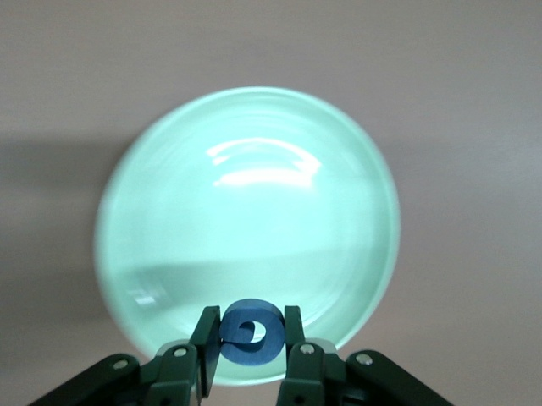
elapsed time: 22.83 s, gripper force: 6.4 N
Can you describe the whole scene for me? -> A black two-finger gripper holds a blue, curled piece that looks like a foam letter or digit. Behind it is a round, glossy pale green plate on a plain greyish surface. Light reflects off the plate and there's a soft shadow to its left.
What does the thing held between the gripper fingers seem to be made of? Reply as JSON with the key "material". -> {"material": "foam"}
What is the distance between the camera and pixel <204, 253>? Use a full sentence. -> Looking through the camera, pixel <204, 253> is about 21.9 cm away.
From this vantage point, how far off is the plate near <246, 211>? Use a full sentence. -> Relative to the camera, the plate near <246, 211> sits at a depth of 22.3 cm.
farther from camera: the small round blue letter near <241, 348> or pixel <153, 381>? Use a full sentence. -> Of the small round blue letter near <241, 348> and pixel <153, 381>, the more distant from the viewpoint is the small round blue letter near <241, 348>.
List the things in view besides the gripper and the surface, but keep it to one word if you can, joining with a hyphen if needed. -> plate-letter
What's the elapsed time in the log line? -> The elapsed time is 22.83 s.
